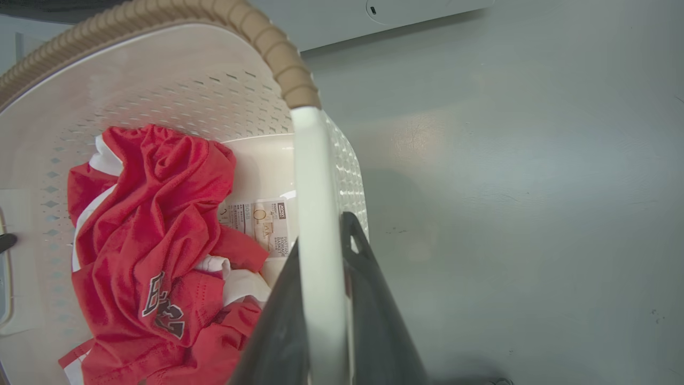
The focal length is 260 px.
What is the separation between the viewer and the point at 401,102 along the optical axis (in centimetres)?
31.6

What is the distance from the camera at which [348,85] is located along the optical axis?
330 mm

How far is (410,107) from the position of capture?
0.314 m
